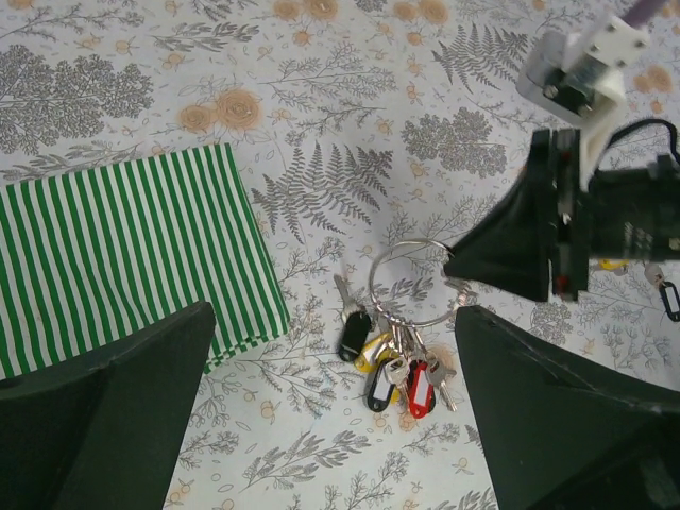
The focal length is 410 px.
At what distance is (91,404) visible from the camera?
7.7cm

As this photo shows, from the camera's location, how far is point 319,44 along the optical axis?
450mm

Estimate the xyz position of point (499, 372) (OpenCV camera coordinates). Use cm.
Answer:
(4.3, 3.0, 11.1)

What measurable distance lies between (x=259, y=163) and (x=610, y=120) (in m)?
0.29

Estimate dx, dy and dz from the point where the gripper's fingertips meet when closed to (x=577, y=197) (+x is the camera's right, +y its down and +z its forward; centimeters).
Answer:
(13.4, -5.4, 7.7)

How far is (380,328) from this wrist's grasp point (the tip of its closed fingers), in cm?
24.3

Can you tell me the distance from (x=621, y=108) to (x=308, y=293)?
264mm

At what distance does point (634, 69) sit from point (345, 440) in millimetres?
643

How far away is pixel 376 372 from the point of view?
0.37 m

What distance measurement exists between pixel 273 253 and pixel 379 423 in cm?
17.8

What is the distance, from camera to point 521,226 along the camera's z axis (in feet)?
0.86

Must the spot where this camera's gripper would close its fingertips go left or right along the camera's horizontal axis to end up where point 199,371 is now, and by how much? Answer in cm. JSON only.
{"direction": "left", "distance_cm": 4.3}

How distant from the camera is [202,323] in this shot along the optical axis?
0.450ft

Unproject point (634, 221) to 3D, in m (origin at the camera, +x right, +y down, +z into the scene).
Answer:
(0.164, -0.022, 0.230)

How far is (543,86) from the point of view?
0.21 meters

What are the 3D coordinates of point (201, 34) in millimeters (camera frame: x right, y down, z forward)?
(-143, -229, 414)

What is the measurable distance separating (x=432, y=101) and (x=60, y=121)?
1.225ft

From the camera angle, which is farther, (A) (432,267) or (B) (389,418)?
(A) (432,267)

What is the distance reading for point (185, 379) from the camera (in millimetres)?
122

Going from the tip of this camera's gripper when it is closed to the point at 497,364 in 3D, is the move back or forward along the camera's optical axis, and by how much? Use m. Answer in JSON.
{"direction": "back", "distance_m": 0.036}

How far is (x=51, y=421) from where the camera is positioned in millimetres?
67

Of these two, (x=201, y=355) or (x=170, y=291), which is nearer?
(x=201, y=355)

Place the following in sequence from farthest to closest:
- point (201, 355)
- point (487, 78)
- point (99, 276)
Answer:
point (487, 78)
point (99, 276)
point (201, 355)

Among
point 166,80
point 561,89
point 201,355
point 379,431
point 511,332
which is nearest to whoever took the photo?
point 511,332

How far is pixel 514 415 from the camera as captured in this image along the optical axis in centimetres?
10.2

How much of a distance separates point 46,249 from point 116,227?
2.03 inches

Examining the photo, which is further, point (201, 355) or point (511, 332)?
point (201, 355)
